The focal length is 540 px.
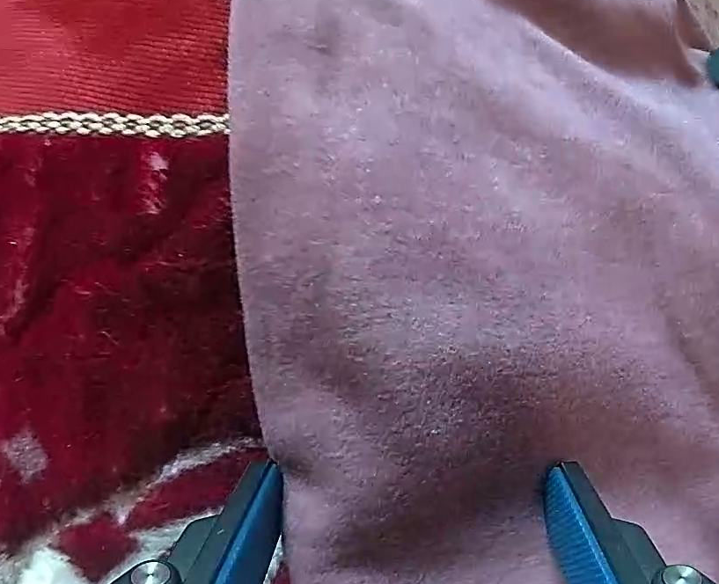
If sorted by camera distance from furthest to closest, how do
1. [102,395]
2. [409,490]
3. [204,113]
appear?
1. [204,113]
2. [102,395]
3. [409,490]

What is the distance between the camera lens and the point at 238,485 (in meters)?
0.103

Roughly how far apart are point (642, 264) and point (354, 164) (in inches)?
3.10

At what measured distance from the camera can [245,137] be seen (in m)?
0.112

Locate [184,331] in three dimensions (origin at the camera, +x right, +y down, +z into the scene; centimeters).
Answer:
(-4.8, 1.0, 14.3)

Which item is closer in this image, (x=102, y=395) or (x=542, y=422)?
(x=542, y=422)

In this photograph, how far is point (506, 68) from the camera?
0.131 metres

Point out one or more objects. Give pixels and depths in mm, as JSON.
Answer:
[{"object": "red cushion", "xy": [85, 25], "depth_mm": 162}]

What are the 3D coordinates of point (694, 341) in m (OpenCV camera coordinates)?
(0.091, 0.012, 0.128)

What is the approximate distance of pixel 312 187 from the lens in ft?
0.358

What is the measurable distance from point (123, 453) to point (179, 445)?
0.016 meters

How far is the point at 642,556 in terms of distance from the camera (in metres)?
0.076

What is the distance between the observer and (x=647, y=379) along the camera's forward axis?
0.393ft

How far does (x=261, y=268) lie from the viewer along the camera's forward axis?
0.355 ft

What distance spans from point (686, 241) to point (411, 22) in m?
0.094

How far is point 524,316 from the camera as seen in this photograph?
11.1 cm

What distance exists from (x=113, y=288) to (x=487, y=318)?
10.1cm

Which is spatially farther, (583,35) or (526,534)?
(583,35)
